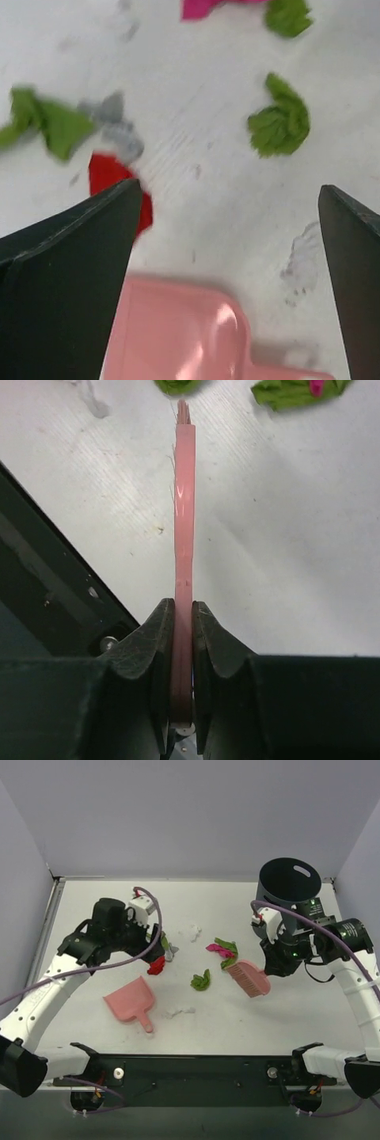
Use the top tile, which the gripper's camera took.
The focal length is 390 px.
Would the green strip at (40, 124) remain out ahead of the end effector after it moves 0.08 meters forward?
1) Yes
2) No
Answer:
1
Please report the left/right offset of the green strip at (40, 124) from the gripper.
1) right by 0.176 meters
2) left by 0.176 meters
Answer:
2
